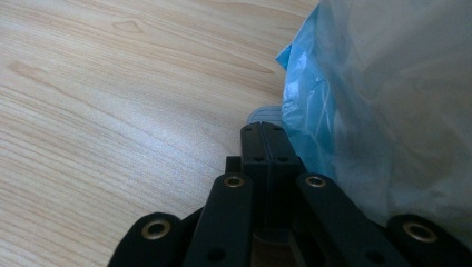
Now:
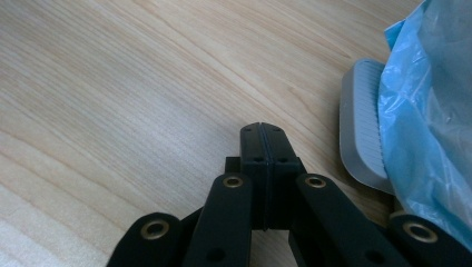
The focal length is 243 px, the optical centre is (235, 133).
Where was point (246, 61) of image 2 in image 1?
[153, 112]
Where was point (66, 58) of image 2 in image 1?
out of view
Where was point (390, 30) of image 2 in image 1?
[281, 56]
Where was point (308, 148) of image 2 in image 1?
hidden
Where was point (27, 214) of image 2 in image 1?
out of view
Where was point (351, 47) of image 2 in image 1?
[274, 59]
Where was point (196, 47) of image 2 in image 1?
[93, 110]
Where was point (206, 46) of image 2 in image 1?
[105, 105]
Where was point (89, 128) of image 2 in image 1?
out of view
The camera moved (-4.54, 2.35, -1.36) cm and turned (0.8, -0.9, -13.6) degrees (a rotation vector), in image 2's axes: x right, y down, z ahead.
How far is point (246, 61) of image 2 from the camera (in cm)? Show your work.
Match in image 1: (153, 112)
Lens distortion: small
Corrected for the turn = (153, 112) rotated by (-0.8, 0.9, 13.6) degrees = (164, 97)
Shift in x = 164 - 246 = -82 px
Pixels from centre = 164 - 235 = -71 px
Depth = (focal length * move right - pixels from centre * move ahead) / shift = (243 * (-4.54) - (-71) * (-1.36)) / (-82) = (-1103.22 - 96.56) / (-82) = -1199.78 / (-82) = 14.6 cm
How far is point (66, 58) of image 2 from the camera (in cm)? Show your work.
Match in image 1: out of view, so can't triangulate
Depth by eye ~ 11.9 cm
